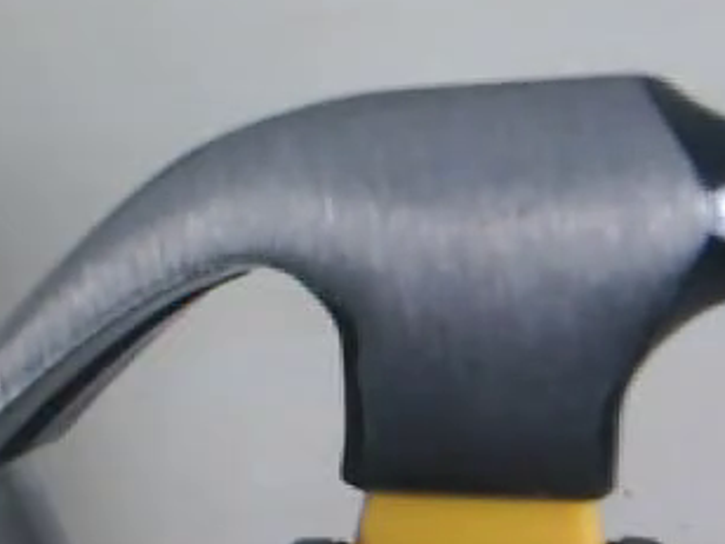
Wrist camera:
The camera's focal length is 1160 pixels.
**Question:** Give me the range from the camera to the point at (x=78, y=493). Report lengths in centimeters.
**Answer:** I'd say 22.1 centimeters.

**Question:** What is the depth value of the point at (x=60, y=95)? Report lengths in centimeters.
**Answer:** That's 22.1 centimeters.

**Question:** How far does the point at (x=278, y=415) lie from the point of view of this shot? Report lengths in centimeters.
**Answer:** Its depth is about 21.2 centimeters.

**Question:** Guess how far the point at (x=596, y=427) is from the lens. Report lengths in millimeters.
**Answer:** Maybe 94 millimeters.

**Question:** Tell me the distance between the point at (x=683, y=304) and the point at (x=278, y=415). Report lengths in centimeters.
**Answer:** Straight line: 13.0 centimeters.

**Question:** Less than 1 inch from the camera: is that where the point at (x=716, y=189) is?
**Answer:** no

